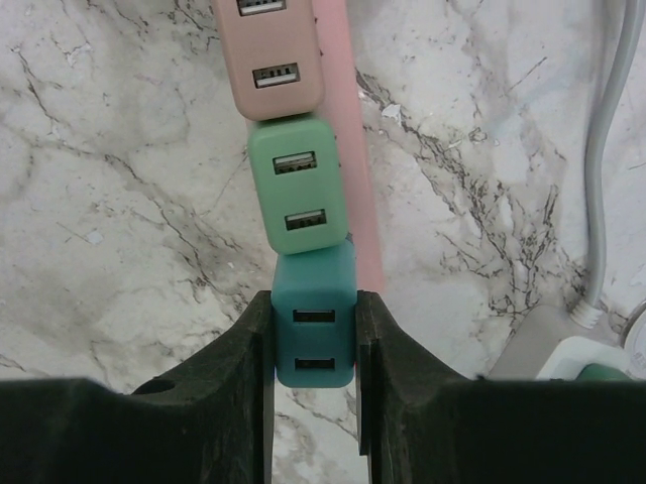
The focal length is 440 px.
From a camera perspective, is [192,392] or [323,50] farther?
[323,50]

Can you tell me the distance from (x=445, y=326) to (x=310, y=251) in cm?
13.3

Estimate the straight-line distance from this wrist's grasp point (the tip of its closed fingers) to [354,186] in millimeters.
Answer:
51

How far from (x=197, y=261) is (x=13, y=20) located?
0.12 metres

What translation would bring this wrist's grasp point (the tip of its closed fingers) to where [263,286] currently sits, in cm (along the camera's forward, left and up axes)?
(7.5, 2.9, -0.4)

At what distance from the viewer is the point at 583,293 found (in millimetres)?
243

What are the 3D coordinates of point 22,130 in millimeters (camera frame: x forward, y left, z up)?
(187, 126, 47)

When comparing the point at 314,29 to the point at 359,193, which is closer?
the point at 314,29

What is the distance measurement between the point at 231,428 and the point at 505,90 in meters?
0.19

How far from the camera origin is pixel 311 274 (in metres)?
0.13

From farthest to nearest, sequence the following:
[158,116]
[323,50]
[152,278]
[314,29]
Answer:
1. [152,278]
2. [158,116]
3. [323,50]
4. [314,29]

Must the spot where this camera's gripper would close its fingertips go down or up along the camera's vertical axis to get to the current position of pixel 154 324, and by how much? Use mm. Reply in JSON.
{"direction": "down", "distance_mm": 23}

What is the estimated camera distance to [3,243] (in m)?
0.20

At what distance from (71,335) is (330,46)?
7.43 inches

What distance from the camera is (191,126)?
0.630ft

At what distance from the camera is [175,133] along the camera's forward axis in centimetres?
19.3

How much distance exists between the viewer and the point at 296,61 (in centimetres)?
11.8

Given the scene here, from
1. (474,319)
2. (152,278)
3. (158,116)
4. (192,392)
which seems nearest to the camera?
(192,392)

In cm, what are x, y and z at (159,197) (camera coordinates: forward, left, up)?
(20.3, 7.4, 2.0)

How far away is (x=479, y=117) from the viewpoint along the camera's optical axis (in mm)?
200

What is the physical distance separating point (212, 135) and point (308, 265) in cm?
9.1

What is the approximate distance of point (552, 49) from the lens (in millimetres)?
191

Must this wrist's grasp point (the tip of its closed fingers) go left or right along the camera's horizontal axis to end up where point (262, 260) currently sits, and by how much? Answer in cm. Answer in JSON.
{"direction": "left", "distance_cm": 2.9}

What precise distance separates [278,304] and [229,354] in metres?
0.04

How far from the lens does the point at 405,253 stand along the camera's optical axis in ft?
0.73

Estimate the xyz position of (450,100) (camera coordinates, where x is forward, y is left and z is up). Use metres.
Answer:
(0.196, -0.058, 0.064)

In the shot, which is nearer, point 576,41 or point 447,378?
point 447,378
